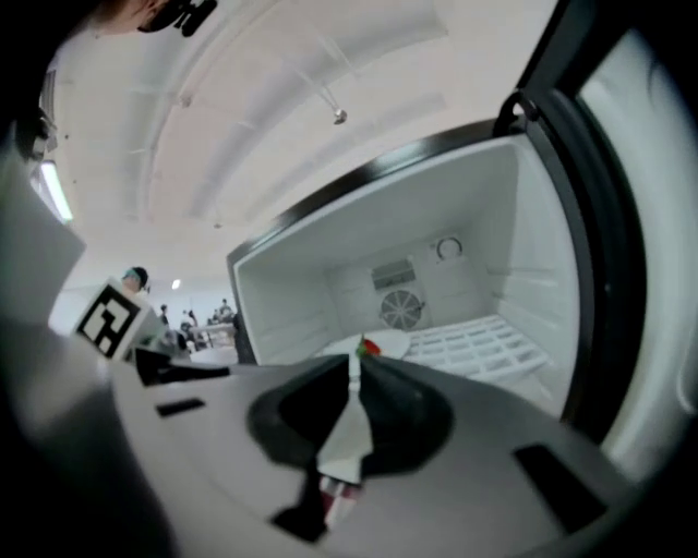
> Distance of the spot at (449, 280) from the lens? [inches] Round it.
Looks like 11 in.
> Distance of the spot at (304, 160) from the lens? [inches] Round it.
Looks like 101 in.
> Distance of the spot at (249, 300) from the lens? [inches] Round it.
Looks like 9 in.
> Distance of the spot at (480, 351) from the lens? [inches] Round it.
Looks like 6 in.
